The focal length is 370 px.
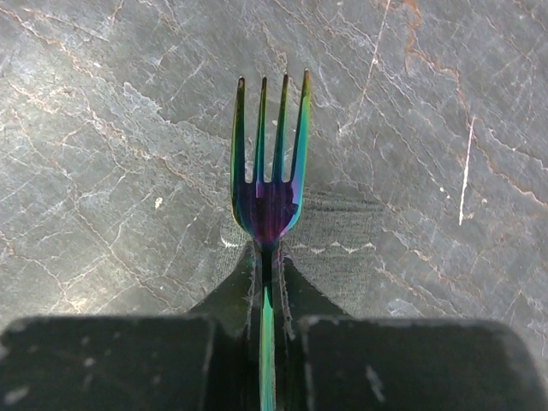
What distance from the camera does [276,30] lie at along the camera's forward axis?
0.194 m

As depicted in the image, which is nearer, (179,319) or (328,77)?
(179,319)

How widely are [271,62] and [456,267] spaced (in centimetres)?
17.4

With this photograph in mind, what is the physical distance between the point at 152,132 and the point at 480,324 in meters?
0.177

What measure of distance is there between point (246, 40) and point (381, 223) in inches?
5.06

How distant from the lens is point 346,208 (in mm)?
217

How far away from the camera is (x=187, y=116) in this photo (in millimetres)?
188

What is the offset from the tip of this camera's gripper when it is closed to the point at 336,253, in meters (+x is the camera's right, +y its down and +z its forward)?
(0.039, 0.011, 0.069)

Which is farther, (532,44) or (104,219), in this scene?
(532,44)

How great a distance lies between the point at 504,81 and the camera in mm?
234

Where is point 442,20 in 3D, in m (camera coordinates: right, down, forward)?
(0.100, -0.109, 0.218)

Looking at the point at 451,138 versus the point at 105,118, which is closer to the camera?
the point at 105,118

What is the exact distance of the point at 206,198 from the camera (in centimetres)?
19.5

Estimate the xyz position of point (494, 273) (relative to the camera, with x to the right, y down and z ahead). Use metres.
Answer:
(0.151, 0.047, 0.251)

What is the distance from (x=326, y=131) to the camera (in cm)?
20.8

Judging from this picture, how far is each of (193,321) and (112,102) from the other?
6.76 inches

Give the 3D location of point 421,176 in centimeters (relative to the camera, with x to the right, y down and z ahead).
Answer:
(9.1, -1.8, 22.7)

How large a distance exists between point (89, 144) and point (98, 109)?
0.69 inches

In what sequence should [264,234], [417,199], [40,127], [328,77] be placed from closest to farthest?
[264,234] → [40,127] → [328,77] → [417,199]

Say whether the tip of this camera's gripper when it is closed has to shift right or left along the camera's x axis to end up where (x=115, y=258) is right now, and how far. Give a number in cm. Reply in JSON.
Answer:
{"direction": "left", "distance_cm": 7.9}

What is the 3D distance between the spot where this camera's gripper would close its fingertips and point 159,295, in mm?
80

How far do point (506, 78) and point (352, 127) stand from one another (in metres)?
0.112

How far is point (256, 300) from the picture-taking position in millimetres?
87

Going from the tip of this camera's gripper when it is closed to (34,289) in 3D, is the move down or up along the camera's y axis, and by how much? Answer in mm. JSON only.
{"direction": "down", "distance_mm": 24}

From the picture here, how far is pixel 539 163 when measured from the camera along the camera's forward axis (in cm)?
25.0

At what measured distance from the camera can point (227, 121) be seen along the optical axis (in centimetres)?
19.3

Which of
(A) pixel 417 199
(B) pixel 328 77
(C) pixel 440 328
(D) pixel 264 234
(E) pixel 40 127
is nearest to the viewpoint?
(C) pixel 440 328
